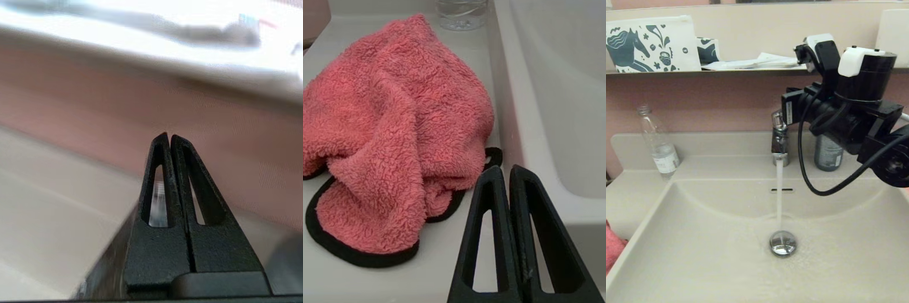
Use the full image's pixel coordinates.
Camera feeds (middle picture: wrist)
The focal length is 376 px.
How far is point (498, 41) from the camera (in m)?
0.339
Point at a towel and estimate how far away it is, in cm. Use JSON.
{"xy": [391, 127], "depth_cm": 21.0}
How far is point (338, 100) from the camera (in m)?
0.244
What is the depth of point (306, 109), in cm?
24.6
